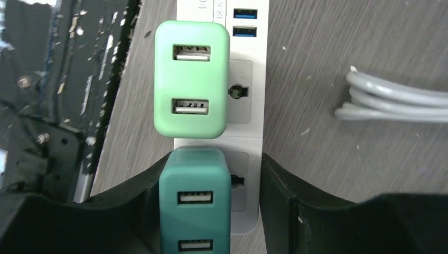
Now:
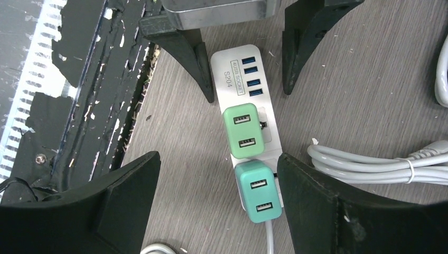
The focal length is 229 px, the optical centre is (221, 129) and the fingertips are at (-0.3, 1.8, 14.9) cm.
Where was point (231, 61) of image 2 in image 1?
out of view
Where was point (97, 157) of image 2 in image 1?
[90, 83]
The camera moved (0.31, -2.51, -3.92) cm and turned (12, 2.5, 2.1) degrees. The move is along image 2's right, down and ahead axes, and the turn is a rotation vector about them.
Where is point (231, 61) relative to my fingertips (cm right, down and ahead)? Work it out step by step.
Same point in image 1: out of view, so can't triangulate
Depth: about 21.6 cm
Right of the camera = (x - centre x) * depth / focal length = (231 - 221) * 21.6 / 229 = 0.9 cm
Down from the camera = (y - centre y) * depth / focal length = (61 - 129) * 21.6 / 229 = -6.4 cm
From the fingertips = (right, down, depth) - fingertips = (0.9, -6.4, 21.6) - (-0.3, 1.8, 14.9) = (1.2, -8.2, 6.7) cm
Would the fingertips close on that exact spot? no
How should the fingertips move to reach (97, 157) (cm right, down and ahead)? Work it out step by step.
Same point in image 1: (90, 83)
Lens distortion: small
Without the rotation = (90, 83) rotated by (-12, -2.5, -2.1) degrees = (78, 136)
Disparity in y = 136 - 157 = -21 px
Pixels from centre = 136 - 129 = 7 px
Depth = (focal length * move down - pixels from centre * move ahead) / disparity = (229 * (-2.51) - 7 * (-3.92)) / (-21) = (-574.79 - (-27.44)) / (-21) = -547.35 / (-21) = 26.1 cm
Right of the camera = (x - centre x) * depth / focal length = (97 - 221) * 26.1 / 229 = -14.1 cm
Down from the camera = (y - centre y) * depth / focal length = (157 - 129) * 26.1 / 229 = 3.2 cm
From the fingertips = (right, down, depth) - fingertips = (-14.1, 3.2, 26.1) - (-0.3, 1.8, 14.9) = (-13.8, 1.4, 11.2) cm
Would the fingertips close on that exact spot? no
